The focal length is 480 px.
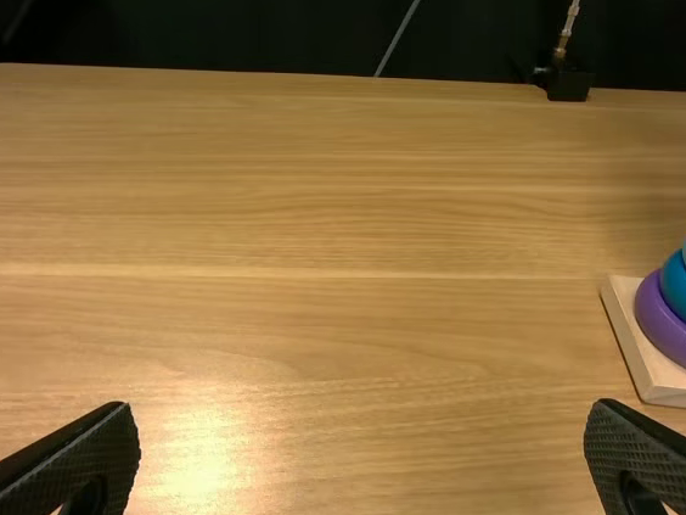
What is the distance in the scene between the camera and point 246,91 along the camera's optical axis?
53.2 cm

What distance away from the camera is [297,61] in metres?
0.617

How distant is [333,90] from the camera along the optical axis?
0.545 metres

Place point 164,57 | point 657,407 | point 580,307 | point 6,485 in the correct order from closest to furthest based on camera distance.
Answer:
point 6,485 → point 657,407 → point 580,307 → point 164,57

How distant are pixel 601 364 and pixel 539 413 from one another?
5.6cm

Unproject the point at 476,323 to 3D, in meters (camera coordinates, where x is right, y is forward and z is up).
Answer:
(0.081, 0.285, -0.040)

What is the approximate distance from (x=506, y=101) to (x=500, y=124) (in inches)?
2.65

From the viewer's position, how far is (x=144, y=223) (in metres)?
0.348

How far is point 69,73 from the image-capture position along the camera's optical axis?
55.2cm

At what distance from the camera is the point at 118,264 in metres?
0.314

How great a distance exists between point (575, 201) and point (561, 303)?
132mm

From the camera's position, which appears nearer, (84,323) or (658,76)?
(84,323)

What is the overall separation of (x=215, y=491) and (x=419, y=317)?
14.6 centimetres

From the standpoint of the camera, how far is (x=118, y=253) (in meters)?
0.322

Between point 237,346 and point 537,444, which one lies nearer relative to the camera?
point 537,444

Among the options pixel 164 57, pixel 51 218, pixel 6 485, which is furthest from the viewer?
pixel 164 57

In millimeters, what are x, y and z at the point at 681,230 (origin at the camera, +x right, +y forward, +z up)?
(268, 365, 21)

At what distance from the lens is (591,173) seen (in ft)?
1.404

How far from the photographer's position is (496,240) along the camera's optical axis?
34.7cm

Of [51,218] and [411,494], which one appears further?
[51,218]

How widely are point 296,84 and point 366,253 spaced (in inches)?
11.99

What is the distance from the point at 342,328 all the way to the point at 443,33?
475 mm

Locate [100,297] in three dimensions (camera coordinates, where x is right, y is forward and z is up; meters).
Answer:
(-0.147, 0.291, -0.024)
